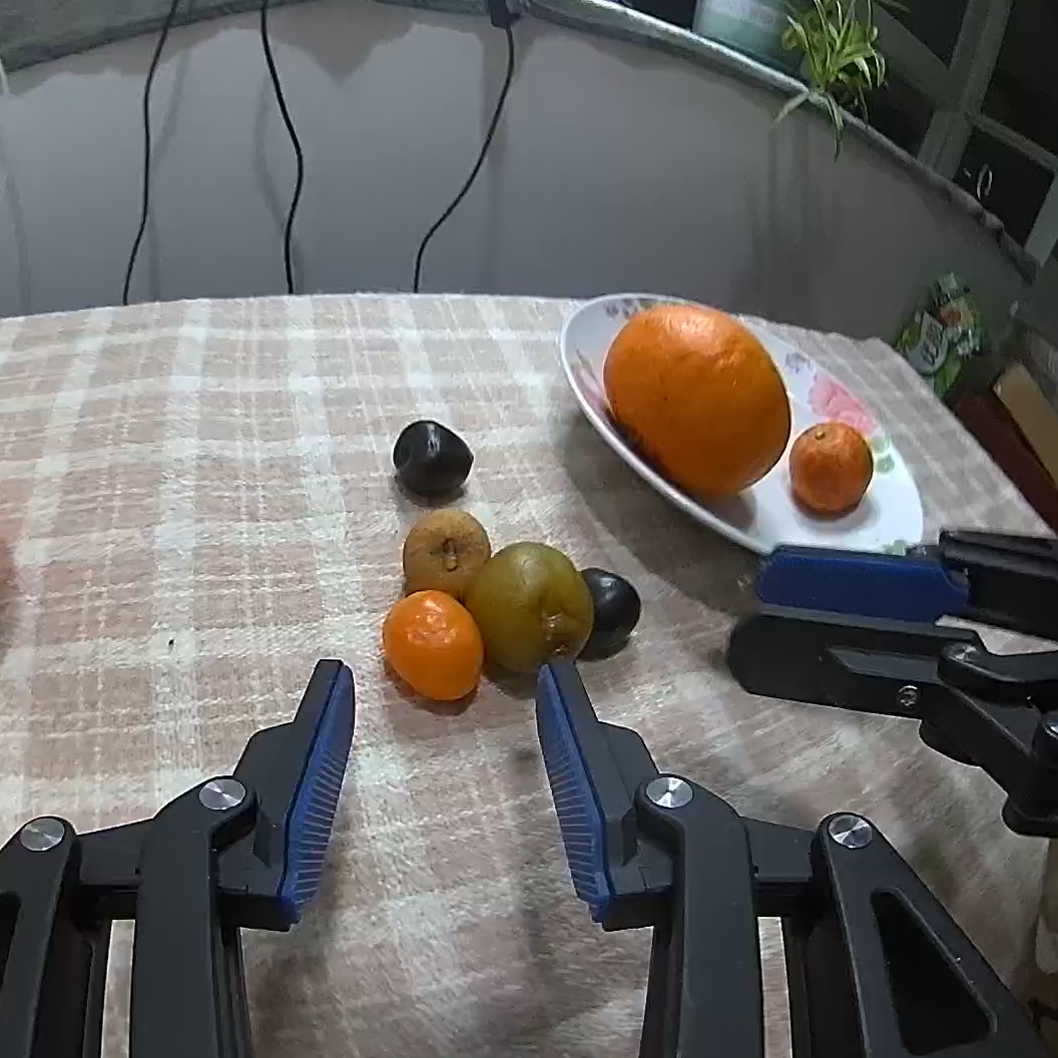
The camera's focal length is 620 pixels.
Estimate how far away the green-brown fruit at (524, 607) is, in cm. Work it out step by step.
True size ≈ 2.9 cm
Edge pixels: (479, 627), (584, 583)
Apparent size = √((584 - 479)² + (627 - 583)²) = 114 px
Distance = focal length × true size / apparent size = 620 × 2.9 / 114 = 15.8 cm
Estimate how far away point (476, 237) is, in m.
0.485
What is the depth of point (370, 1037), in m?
0.094
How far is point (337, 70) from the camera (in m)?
0.347
